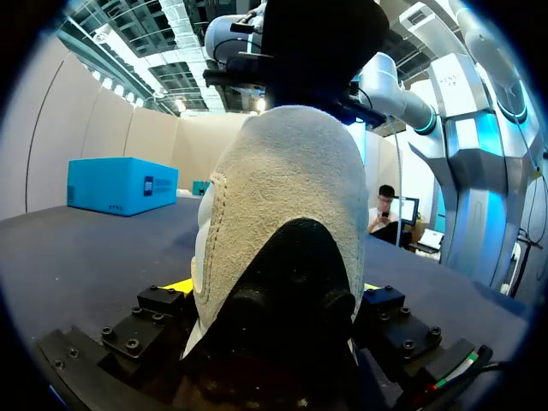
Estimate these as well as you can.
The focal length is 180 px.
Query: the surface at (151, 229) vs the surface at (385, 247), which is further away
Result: The surface at (385, 247)
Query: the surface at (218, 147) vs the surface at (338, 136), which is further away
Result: The surface at (218, 147)
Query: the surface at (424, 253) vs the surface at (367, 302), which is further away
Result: The surface at (424, 253)
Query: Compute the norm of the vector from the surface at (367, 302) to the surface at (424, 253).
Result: 78.9 inches
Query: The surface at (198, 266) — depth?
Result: 2.6 inches
